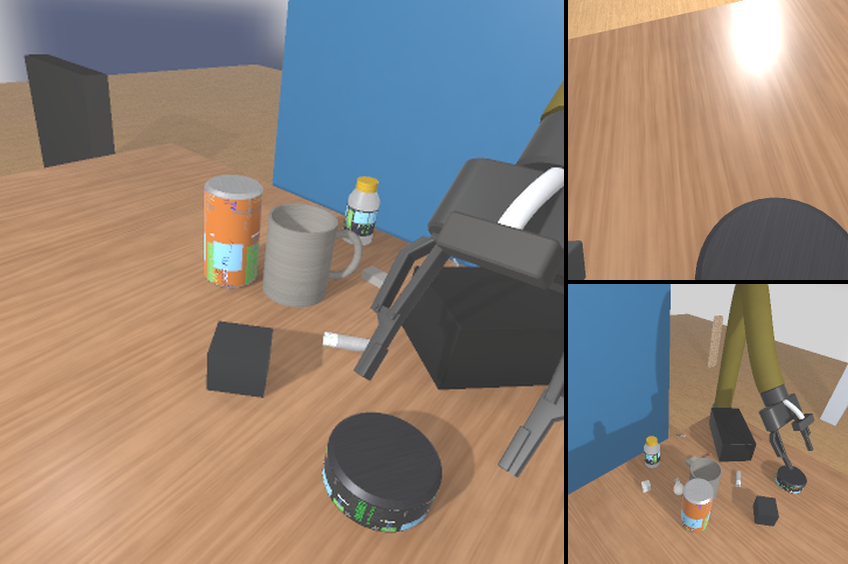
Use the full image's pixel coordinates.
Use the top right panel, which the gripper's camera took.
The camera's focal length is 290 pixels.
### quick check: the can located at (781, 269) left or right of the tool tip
right

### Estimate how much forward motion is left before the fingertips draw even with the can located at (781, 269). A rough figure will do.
0.04 meters

